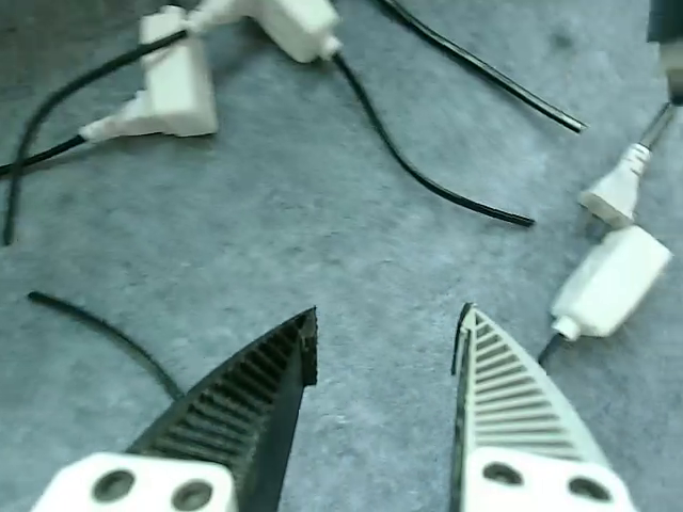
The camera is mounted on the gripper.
Can you tell how far the point at (x=612, y=227) is from the camera?
a) 30 mm
b) 60 mm
c) 118 mm
d) 234 mm
d
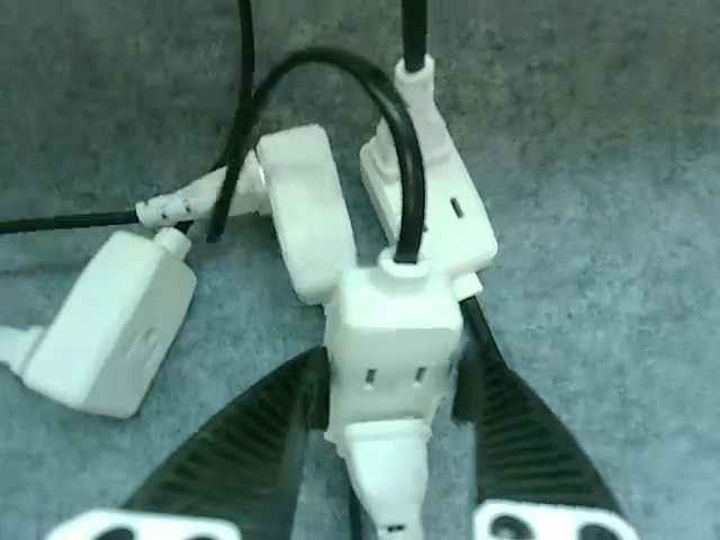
Can you tell how far the angled connector seen at (x=107, y=321) is from the camera?
a) 140 mm
b) 67 mm
c) 32 mm
a
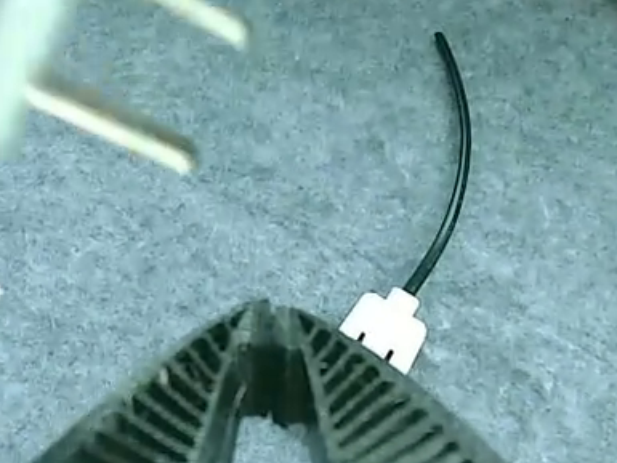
Can you tell how far the small white plug seen at (x=383, y=327) is from the camera?
a) 265 mm
b) 938 mm
c) 498 mm
d) 1764 mm
a
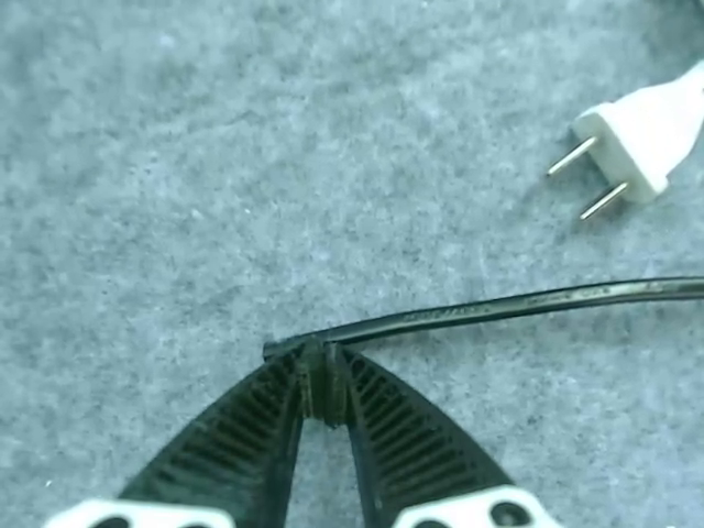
Can you tell how far the grey carpet seen at (x=166, y=165) is from the camera?
a) 247 mm
b) 59 mm
c) 28 mm
d) 120 mm
d
